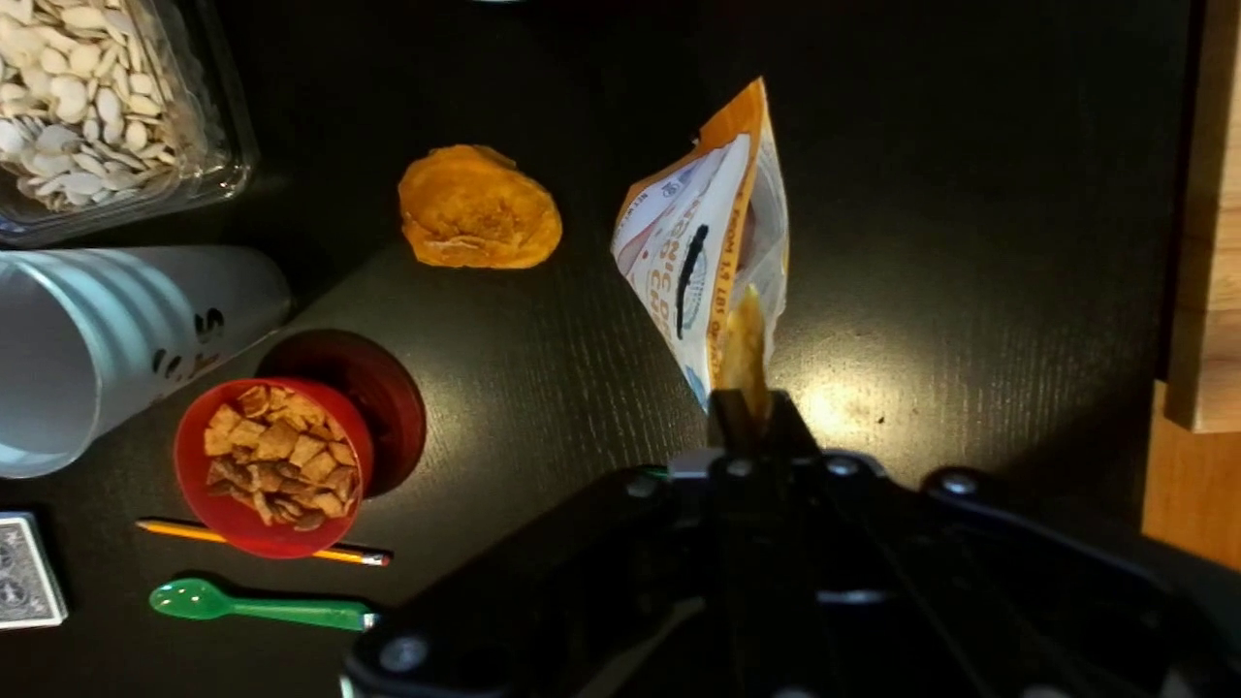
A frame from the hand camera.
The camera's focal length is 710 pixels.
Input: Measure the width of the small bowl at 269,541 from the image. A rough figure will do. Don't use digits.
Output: thirteen centimetres
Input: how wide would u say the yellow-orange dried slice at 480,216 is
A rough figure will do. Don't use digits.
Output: ten centimetres
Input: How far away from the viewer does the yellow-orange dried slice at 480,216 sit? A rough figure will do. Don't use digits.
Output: forty-three centimetres
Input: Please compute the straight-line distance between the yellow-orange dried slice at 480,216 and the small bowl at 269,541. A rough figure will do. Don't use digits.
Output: twenty-six centimetres
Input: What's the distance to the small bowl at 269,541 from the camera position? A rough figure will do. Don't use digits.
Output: forty-seven centimetres
